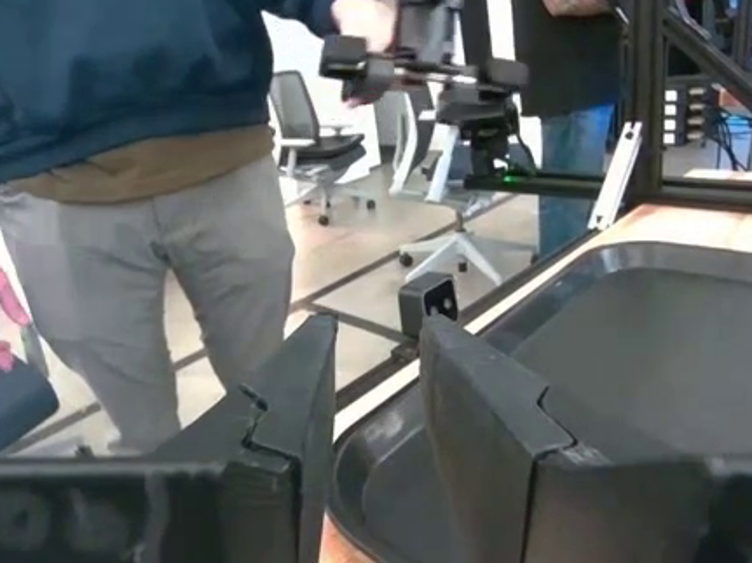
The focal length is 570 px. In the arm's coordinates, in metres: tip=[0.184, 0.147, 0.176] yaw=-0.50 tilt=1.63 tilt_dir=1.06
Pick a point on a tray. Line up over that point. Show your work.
Tray: at (716, 345)
Where the gripper would land: below the image
Gap right in the image ≈ 0.238 m
Gap up in the image ≈ 0.273 m
Image right, in the arm's axes = (cos(yaw), sin(yaw)) = (cos(-0.50), sin(-0.50)) = (0.878, -0.479)
Image up, in the arm's axes = (-sin(yaw), cos(yaw)) = (0.479, 0.878)
Move = gap right * image right + gap up * image up = 0.238 * (0.878, -0.479) + 0.273 * (0.479, 0.878) = (0.340, 0.126) m
New position = tip + move = (0.184, 0.147) + (0.340, 0.126) = (0.524, 0.273) m
Distance to move = sqrt(0.340^2 + 0.126^2) = 0.363 m
Lined up to begin with (within 0.02 m)? 0.363 >= 0.02, so no
